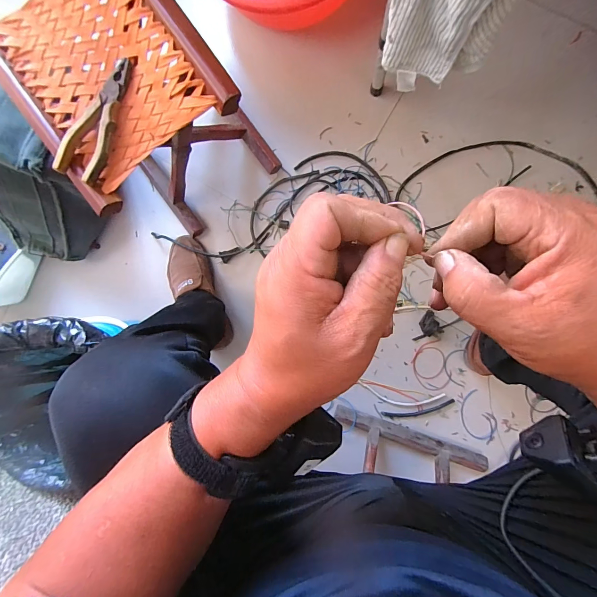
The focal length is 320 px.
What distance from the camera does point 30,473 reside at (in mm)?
556

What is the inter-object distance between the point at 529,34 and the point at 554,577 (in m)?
0.818

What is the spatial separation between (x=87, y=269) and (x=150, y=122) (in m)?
0.457

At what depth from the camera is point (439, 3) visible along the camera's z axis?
1.140 ft

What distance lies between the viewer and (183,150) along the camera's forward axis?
0.554 meters

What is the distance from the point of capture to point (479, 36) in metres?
0.359

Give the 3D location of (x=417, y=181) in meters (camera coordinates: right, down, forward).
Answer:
(0.241, -0.238, 0.653)

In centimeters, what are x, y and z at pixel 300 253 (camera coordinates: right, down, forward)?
(0.1, -2.2, 15.3)

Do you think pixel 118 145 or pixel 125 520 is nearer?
pixel 125 520

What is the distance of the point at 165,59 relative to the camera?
16.32 inches

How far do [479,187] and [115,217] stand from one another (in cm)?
79.5

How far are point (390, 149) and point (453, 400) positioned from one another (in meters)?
0.530

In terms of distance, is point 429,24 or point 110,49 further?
point 110,49

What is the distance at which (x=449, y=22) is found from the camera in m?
0.349

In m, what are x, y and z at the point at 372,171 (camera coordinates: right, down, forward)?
(0.152, -0.260, 0.658)

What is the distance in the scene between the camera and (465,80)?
0.620m

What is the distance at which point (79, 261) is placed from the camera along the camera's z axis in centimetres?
74.3

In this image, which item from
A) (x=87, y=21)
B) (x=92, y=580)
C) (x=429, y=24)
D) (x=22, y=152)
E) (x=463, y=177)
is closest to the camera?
(x=92, y=580)

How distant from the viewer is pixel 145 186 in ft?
2.374

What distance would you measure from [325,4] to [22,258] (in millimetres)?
808

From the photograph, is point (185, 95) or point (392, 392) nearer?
point (185, 95)

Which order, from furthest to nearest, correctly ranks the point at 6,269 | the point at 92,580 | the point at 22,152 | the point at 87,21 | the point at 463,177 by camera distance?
the point at 6,269, the point at 463,177, the point at 22,152, the point at 87,21, the point at 92,580

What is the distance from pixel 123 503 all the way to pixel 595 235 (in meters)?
0.293
